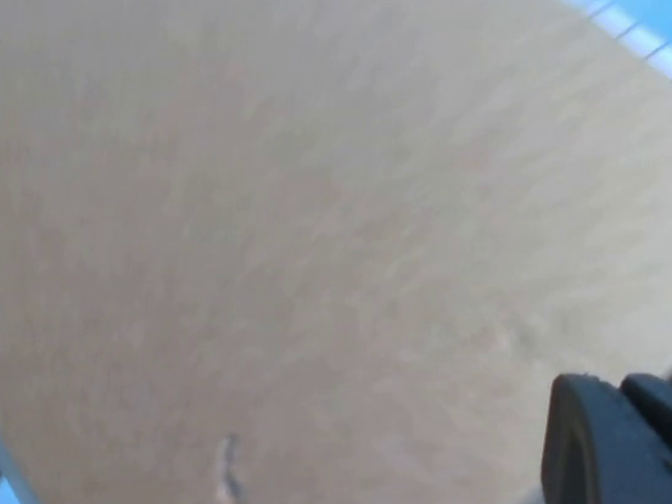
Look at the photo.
Compute the depth of the spot at [539, 101] in camera coordinates. [centimetres]
28.9 cm.
Compute the depth of the spot at [429, 34] in camera coordinates. [centimetres]
30.1 cm.
Compute the depth of the spot at [292, 44] in camera coordinates. [centimetres]
29.9 cm.
Compute the depth of the spot at [611, 469] in camera coordinates. [centimetres]
8.4 cm.
Compute the depth of the spot at [668, 420] in camera coordinates. [centimetres]
9.7 cm.
